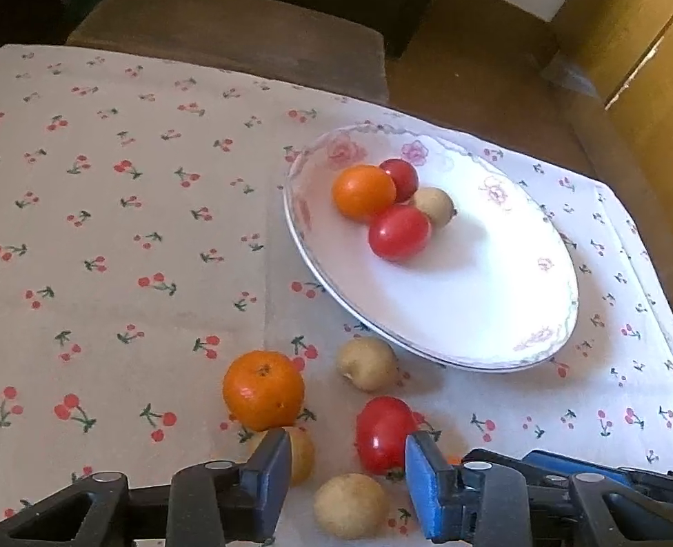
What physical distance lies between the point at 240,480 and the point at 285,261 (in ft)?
0.609

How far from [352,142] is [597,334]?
21.2 cm

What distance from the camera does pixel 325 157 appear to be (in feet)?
1.017

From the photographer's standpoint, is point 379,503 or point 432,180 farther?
point 432,180

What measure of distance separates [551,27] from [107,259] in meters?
1.450

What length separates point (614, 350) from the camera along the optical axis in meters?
0.324

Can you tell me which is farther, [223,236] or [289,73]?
[289,73]

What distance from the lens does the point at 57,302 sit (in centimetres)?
21.8

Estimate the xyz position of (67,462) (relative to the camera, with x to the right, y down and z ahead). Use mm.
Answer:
(-109, 73, 177)

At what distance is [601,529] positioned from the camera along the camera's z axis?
0.224 feet

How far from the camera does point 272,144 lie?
34.7 centimetres

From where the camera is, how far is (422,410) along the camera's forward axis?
24.8 cm

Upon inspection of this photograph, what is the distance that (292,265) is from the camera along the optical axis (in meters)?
0.282

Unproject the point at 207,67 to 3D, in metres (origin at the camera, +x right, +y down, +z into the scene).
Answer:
(-0.101, -0.163, 0.374)

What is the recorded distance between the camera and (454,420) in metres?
0.252

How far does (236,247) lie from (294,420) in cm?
10.2

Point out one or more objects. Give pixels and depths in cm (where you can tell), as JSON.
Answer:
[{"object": "yellowish fruit", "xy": [301, 455]}, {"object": "tan fruit", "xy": [367, 365], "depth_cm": 23.2}, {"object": "white flowered plate", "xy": [481, 299], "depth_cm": 30.4}, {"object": "red tomato", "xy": [385, 434], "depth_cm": 21.0}]
